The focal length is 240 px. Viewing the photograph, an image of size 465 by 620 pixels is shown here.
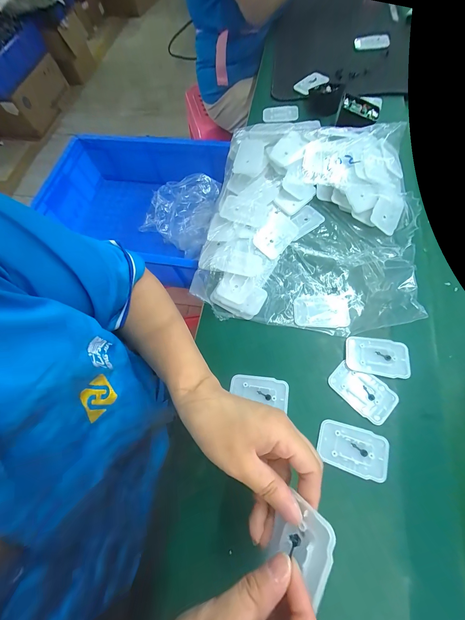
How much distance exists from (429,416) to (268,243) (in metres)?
0.291

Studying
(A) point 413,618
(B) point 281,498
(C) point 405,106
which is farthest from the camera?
(C) point 405,106

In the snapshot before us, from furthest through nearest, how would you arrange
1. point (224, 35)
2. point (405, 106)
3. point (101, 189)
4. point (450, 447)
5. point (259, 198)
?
point (101, 189) → point (224, 35) → point (405, 106) → point (259, 198) → point (450, 447)

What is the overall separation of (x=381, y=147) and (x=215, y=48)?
59.3 centimetres

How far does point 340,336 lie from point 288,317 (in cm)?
6.8

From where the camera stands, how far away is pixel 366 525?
0.841 ft

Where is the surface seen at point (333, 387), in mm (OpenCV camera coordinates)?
(120, 92, 291)

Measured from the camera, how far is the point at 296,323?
323 mm

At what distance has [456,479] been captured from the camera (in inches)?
9.99

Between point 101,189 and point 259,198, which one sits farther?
point 101,189

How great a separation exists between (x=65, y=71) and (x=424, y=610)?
9.411 ft

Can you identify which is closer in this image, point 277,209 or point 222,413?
point 222,413

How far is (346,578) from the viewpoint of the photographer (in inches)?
9.52

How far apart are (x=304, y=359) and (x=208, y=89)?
91.3 centimetres

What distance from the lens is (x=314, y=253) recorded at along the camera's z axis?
1.164 ft

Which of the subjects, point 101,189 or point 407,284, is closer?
point 407,284

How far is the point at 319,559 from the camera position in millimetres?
161

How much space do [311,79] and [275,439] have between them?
2.223 feet

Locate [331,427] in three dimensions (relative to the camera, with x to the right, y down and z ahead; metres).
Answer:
(0.111, 0.131, 0.273)

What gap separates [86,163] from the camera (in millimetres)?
759

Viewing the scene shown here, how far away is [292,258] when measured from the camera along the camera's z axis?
35.3 cm

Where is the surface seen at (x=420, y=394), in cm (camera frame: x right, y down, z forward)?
(21.7, 9.7, 28.1)

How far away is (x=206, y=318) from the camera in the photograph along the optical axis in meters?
0.341
